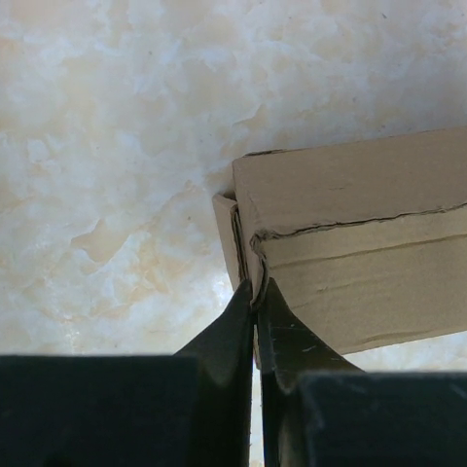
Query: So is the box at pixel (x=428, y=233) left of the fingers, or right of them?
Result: right
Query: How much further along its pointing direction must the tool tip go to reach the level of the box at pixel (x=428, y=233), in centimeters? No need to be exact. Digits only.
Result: 2
